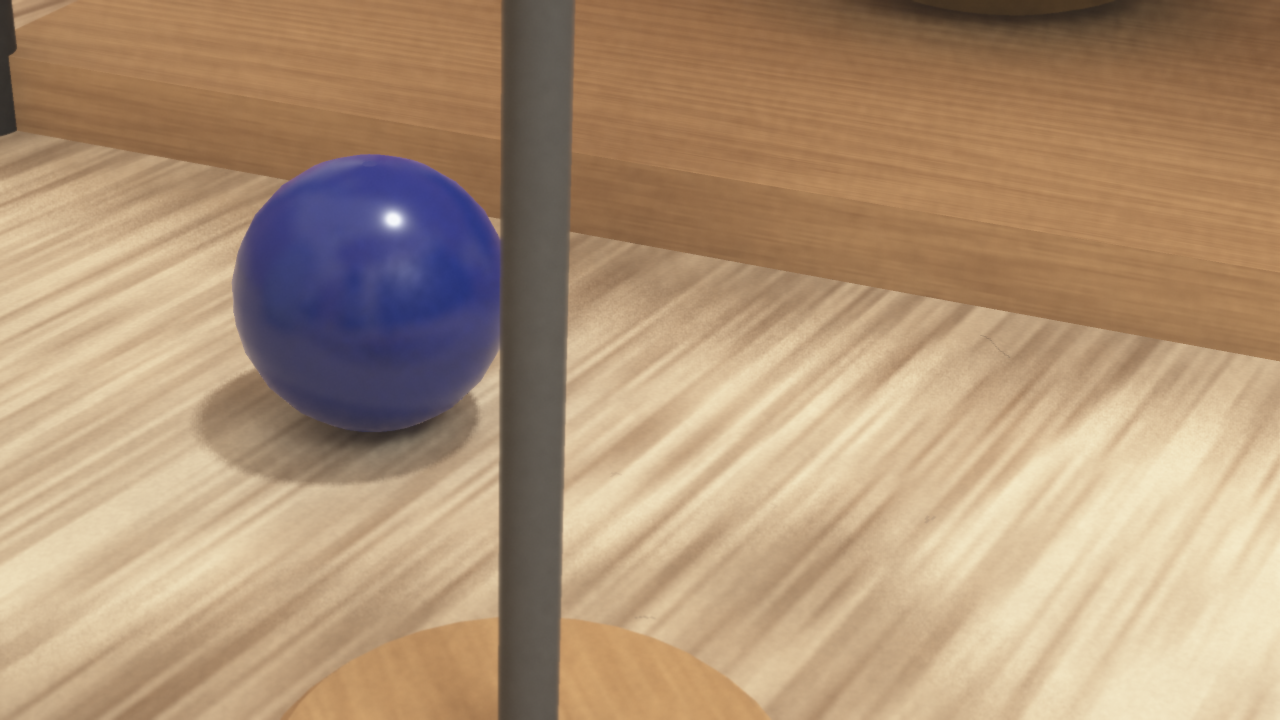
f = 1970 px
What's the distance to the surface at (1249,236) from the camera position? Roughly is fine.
0.33 m
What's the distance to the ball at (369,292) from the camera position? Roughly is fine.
0.26 m
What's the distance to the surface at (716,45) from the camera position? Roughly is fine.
0.40 m
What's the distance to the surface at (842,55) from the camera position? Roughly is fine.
0.40 m
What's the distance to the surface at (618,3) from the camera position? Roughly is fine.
0.43 m
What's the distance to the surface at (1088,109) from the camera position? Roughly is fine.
0.38 m
